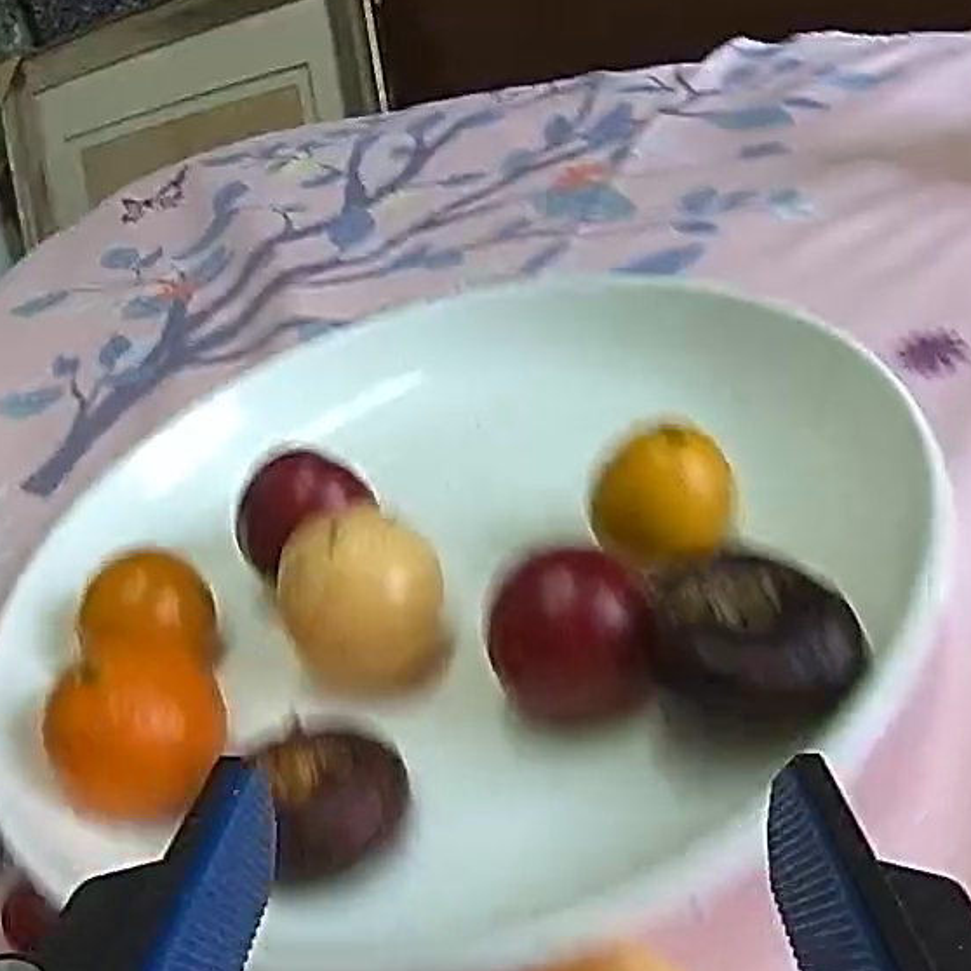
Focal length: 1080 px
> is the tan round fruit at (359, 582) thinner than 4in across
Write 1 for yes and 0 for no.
1
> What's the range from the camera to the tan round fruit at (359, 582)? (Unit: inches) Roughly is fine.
about 10in
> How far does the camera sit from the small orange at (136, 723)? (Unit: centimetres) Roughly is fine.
about 23cm
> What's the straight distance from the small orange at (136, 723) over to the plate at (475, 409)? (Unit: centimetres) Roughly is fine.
about 17cm
